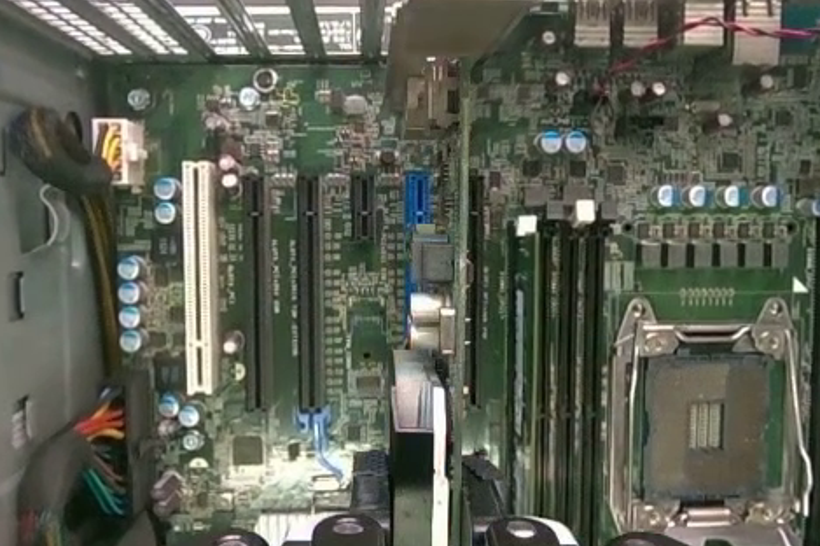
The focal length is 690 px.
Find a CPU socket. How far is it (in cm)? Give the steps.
Position in the image: (708, 452)
Opposite edges: (707, 325), (710, 538)
Size in the image = √((710 - 707)² + (538 - 325)²) = 213 px
Actual size ≈ 8.4 cm
Distance = focal length × actual size / size in the image = 690 × 8.4 / 213 = 27.2 cm
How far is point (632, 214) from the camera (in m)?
0.269
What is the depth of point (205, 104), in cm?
26.1
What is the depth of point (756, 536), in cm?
27.0
